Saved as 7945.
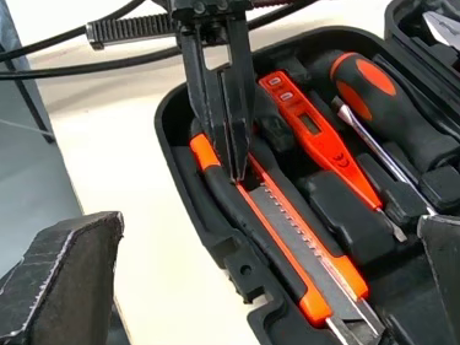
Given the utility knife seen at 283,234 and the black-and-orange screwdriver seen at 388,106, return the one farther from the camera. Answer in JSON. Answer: {"estimate": "black-and-orange screwdriver"}
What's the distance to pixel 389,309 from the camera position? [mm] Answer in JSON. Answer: {"estimate_mm": 192}
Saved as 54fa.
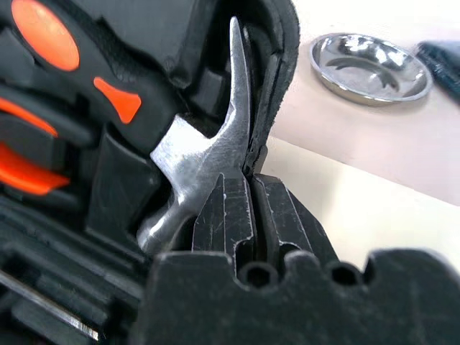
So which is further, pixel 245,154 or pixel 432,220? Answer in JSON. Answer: {"estimate": "pixel 432,220"}
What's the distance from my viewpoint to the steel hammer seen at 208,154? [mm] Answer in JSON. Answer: {"estimate_mm": 110}
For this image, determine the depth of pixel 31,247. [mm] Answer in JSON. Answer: {"estimate_mm": 149}
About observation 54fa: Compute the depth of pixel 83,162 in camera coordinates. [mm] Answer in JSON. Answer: {"estimate_mm": 150}
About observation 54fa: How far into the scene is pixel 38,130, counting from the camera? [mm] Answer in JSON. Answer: {"estimate_mm": 142}
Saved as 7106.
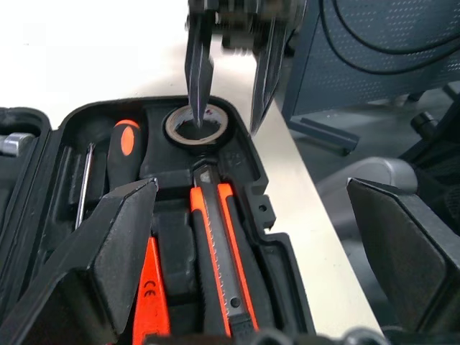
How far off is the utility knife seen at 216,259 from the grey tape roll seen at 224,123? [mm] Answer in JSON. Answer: {"estimate_mm": 111}
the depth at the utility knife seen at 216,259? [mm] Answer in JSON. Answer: {"estimate_mm": 161}
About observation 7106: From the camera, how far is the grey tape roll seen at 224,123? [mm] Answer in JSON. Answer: {"estimate_mm": 227}
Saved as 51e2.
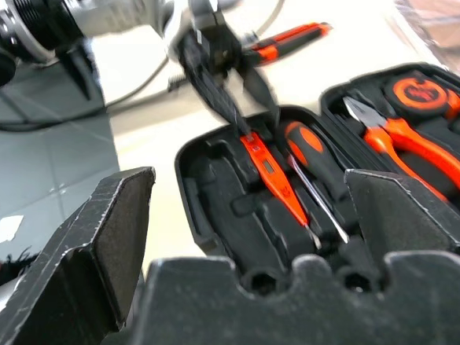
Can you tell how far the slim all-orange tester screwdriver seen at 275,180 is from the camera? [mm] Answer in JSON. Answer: {"estimate_mm": 251}
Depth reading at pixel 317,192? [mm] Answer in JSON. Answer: {"estimate_mm": 246}
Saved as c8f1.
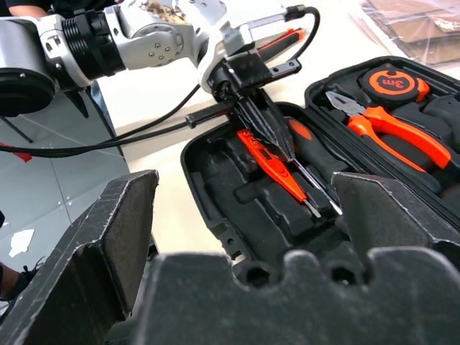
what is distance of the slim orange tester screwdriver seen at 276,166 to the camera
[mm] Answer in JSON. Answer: {"estimate_mm": 255}
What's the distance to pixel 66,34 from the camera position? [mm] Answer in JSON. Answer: {"estimate_mm": 249}
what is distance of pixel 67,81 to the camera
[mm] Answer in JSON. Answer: {"estimate_mm": 269}
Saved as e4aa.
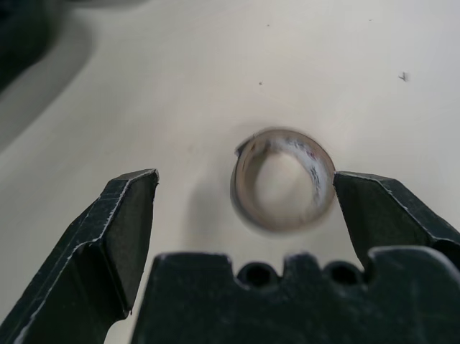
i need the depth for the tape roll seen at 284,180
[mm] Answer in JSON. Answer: {"estimate_mm": 145}
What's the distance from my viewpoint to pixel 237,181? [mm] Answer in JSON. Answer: {"estimate_mm": 129}
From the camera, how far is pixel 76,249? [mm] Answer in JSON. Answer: {"estimate_mm": 56}
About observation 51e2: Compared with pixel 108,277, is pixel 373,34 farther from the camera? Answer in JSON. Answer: {"estimate": true}
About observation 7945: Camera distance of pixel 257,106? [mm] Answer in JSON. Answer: {"estimate_mm": 263}
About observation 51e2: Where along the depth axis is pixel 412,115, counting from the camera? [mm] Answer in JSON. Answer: {"estimate_mm": 277}
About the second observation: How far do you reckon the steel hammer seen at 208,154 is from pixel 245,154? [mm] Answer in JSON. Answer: {"estimate_mm": 14}
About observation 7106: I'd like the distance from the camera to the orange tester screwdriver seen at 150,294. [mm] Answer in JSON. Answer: {"estimate_mm": 144}
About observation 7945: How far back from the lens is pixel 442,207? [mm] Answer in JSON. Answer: {"estimate_mm": 214}
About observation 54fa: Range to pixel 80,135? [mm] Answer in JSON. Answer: {"estimate_mm": 133}
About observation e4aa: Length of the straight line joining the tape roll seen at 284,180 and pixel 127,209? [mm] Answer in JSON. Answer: {"estimate_mm": 91}
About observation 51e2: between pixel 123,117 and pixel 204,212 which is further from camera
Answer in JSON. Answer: {"estimate": "pixel 123,117"}
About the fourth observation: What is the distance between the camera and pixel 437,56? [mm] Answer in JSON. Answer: {"estimate_mm": 343}
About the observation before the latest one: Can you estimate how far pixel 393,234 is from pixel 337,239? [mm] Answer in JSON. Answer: {"estimate_mm": 157}
